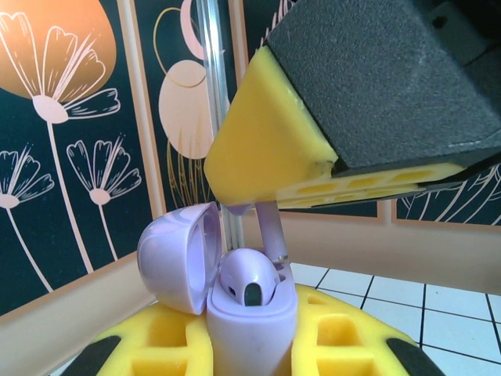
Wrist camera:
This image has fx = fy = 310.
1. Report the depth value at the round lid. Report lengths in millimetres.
64 mm.
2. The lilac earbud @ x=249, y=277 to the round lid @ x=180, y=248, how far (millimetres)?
16 mm.
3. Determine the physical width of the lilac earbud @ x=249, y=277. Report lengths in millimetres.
13 mm.
